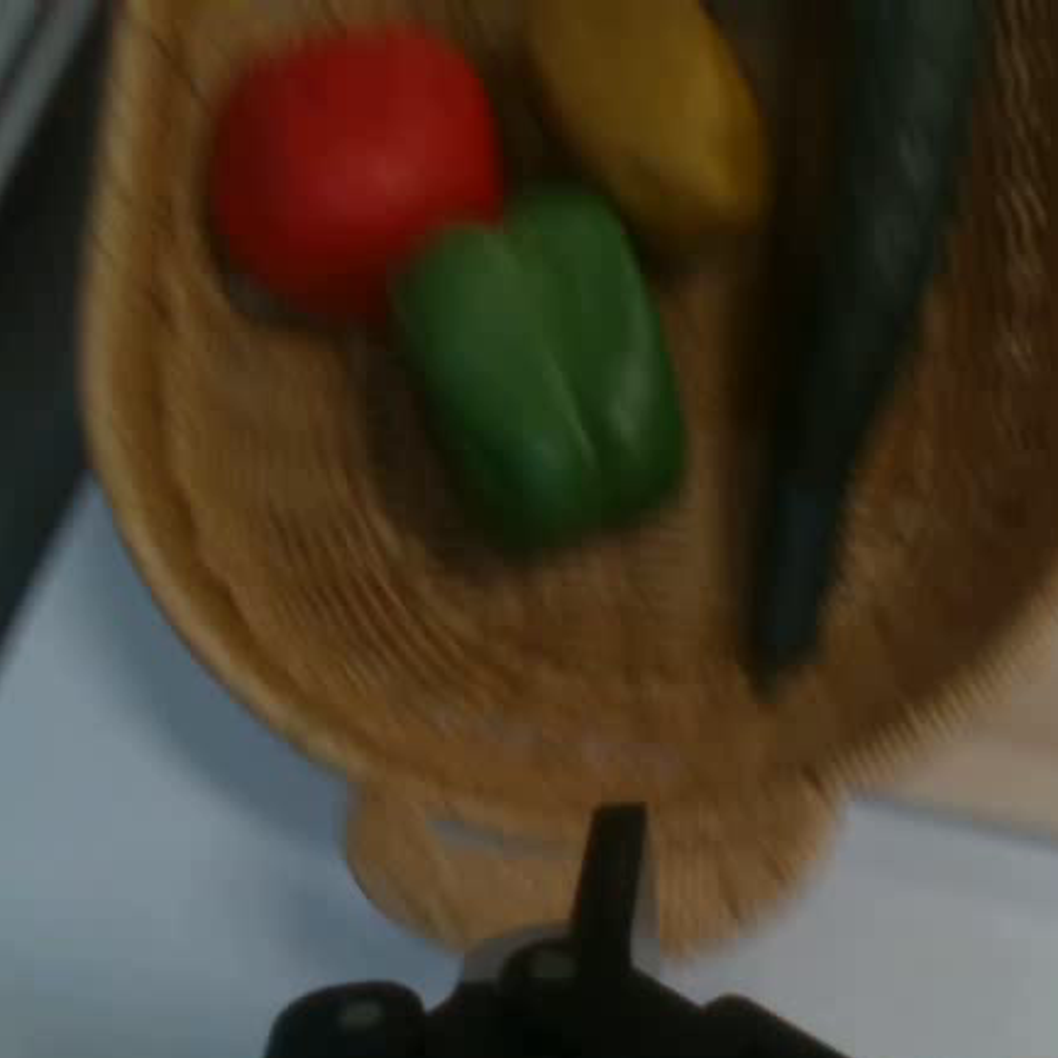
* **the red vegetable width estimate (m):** 0.080
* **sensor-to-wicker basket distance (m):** 0.379
